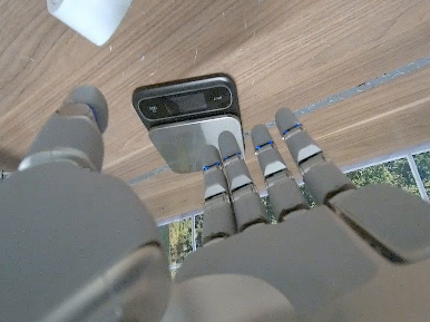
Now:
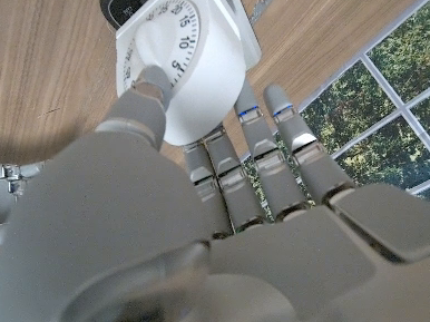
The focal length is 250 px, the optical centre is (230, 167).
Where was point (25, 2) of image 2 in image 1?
[71, 74]
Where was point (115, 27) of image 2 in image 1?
[137, 112]
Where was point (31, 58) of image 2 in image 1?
[54, 103]
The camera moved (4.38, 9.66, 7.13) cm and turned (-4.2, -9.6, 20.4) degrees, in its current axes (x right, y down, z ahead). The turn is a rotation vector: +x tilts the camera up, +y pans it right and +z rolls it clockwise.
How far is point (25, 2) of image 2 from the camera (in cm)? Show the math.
Same point in image 1: (71, 74)
Lens distortion: small, but non-square pixels can throw off triangulation
Estimated depth ≈ 26.4 cm
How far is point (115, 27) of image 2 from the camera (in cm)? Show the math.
Same point in image 1: (137, 112)
Lens distortion: small, but non-square pixels can throw off triangulation
Estimated depth ≈ 29.9 cm
